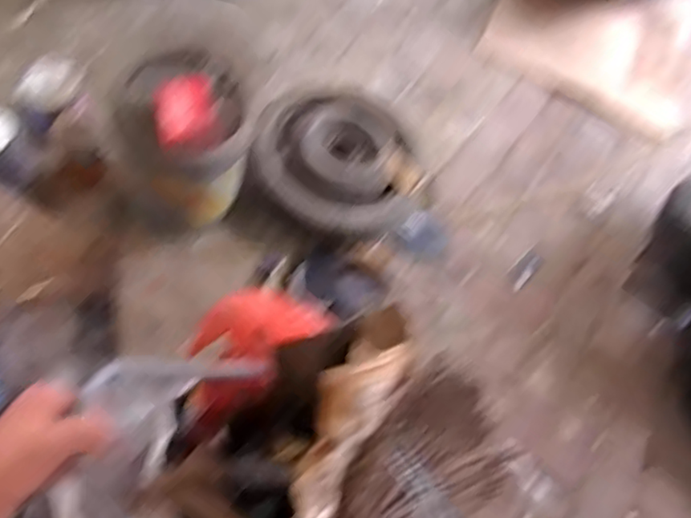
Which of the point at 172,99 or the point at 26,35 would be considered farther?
the point at 26,35

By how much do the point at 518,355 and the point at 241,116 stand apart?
0.88 metres

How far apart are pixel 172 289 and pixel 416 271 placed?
1.993 feet

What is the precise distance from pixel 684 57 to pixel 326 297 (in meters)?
1.43

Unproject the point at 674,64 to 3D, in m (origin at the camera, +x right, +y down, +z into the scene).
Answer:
(1.022, -0.606, 2.053)

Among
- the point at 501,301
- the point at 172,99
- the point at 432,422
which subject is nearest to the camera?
the point at 432,422

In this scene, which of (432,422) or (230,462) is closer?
(230,462)

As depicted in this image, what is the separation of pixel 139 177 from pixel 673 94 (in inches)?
63.69

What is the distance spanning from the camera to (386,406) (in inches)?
33.82

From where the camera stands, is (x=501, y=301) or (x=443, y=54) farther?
(x=443, y=54)

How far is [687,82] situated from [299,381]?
1.81 m

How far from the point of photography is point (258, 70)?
5.814 ft

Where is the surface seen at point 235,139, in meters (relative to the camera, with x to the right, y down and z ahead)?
(-0.228, -0.249, 1.317)

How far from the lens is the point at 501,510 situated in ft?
4.68

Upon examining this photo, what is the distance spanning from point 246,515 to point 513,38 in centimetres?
173.9

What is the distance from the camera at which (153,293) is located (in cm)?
149.7

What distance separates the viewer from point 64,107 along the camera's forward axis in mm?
1458

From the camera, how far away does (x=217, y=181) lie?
1387mm

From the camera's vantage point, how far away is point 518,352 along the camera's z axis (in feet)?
5.25

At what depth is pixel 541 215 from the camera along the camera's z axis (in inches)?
69.69

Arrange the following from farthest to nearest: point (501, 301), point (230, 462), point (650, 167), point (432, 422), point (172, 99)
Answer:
point (650, 167) > point (501, 301) > point (172, 99) > point (432, 422) > point (230, 462)

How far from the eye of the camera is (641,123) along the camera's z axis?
1.94 meters

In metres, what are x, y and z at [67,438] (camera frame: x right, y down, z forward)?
(-0.184, 0.118, 0.413)
